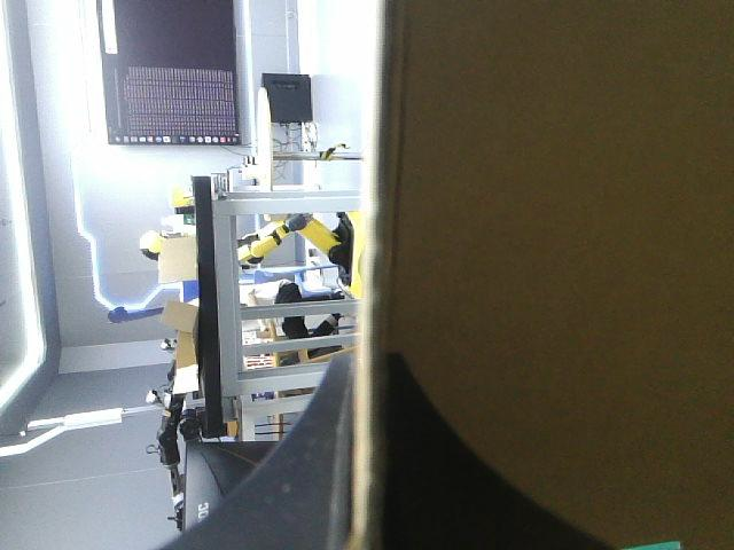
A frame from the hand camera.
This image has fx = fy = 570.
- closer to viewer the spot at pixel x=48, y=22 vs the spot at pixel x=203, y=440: the spot at pixel x=203, y=440
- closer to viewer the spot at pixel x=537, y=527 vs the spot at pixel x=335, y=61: the spot at pixel x=537, y=527
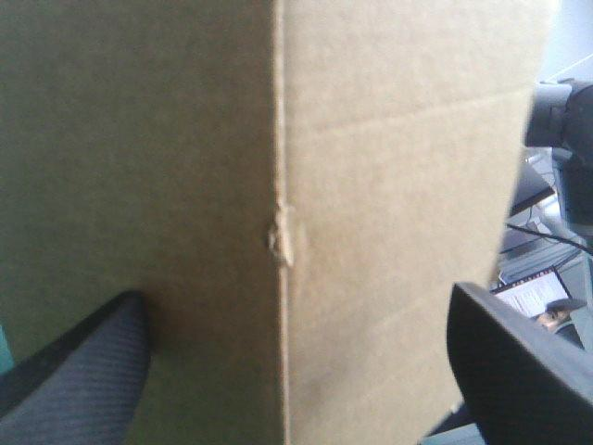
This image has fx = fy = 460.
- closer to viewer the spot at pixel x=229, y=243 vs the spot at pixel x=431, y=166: the spot at pixel x=229, y=243
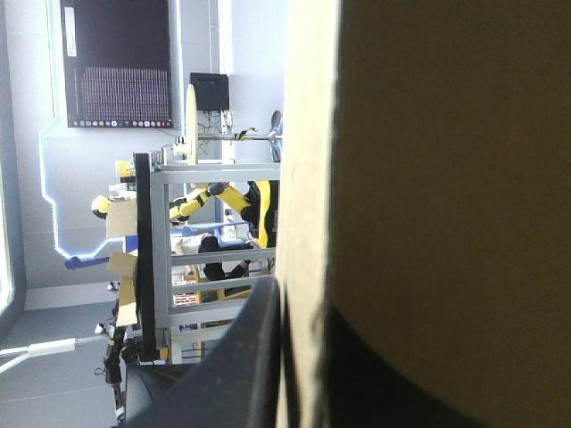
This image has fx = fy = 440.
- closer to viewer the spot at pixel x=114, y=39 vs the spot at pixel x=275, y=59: the spot at pixel x=275, y=59
